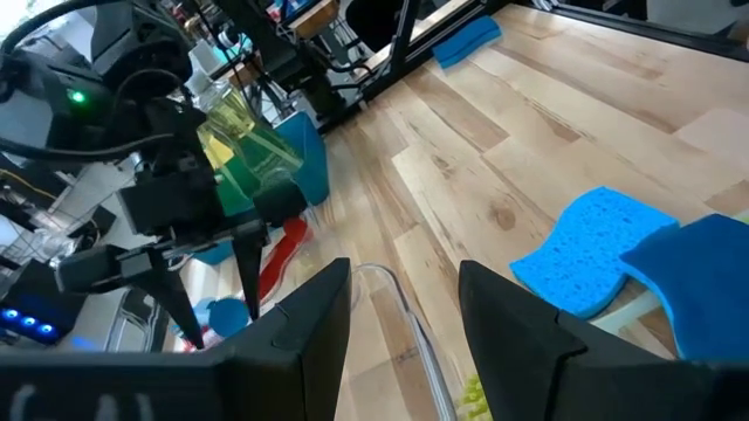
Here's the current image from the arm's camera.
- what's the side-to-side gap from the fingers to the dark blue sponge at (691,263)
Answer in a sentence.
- To be in line with the dark blue sponge at (691,263), the fingertips should slide 18.0 cm to the right.
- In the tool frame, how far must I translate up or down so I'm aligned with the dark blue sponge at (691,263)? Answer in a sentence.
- The gripper's vertical error to the dark blue sponge at (691,263), expressed in its own frame, is 5.0 cm down.
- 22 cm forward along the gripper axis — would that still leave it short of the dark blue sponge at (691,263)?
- no
